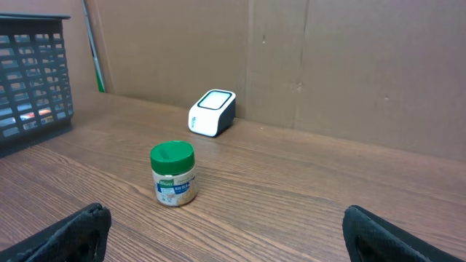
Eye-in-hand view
Question: how much to nudge the hand left or right for the jar located at (172,153)
Answer: 9.0 cm left

Question: depth of the jar located at (172,153)
Answer: ~35.5 cm

